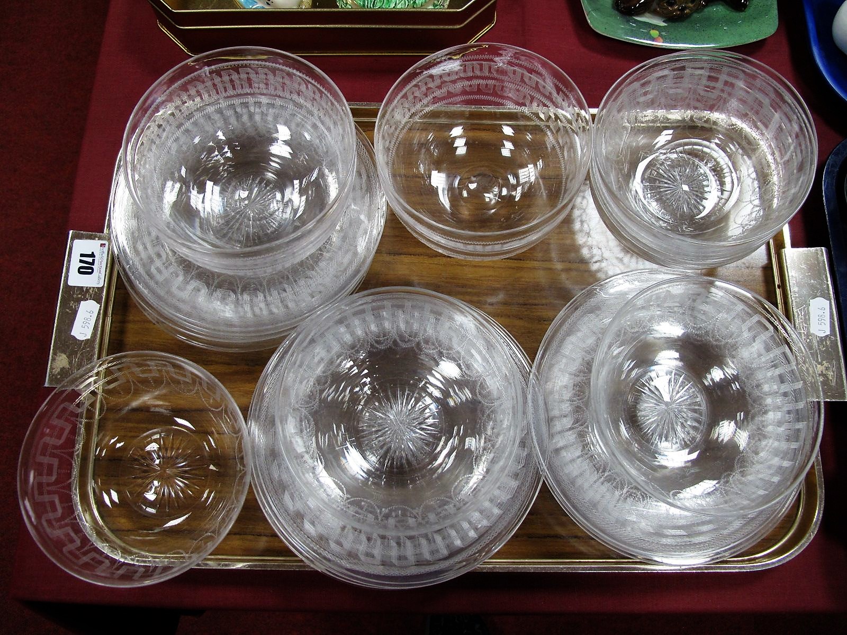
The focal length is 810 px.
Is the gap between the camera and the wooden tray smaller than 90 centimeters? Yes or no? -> yes
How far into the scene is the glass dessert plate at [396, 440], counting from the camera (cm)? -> 42.8
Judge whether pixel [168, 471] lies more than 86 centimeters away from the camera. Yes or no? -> no
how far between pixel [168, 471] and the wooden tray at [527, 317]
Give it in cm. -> 20.5
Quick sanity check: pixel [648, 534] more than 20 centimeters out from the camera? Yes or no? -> yes
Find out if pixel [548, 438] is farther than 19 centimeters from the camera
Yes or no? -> yes
